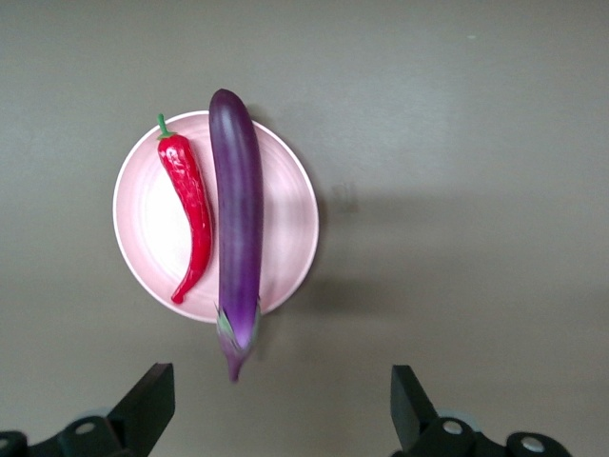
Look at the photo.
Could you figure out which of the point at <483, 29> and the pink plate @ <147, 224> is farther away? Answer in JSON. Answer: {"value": "pink plate @ <147, 224>"}
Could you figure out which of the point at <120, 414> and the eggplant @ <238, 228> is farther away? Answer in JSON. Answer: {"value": "eggplant @ <238, 228>"}
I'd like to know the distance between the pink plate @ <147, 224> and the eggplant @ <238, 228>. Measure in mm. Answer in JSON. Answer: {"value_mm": 119}
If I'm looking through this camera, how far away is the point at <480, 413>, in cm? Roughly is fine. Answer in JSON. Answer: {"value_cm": 37}
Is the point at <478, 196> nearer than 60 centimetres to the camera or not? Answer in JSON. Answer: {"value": true}
